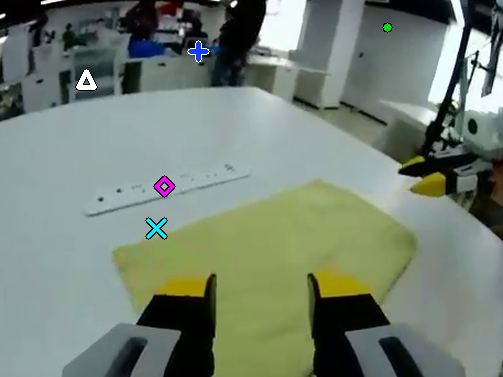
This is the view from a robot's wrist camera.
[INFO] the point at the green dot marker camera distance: 312 centimetres
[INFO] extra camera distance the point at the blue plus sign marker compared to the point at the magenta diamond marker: 182 centimetres
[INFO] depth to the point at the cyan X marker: 28 centimetres
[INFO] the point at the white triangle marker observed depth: 145 centimetres
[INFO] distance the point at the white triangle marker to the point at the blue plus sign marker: 124 centimetres
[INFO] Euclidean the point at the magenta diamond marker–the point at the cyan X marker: 9 centimetres
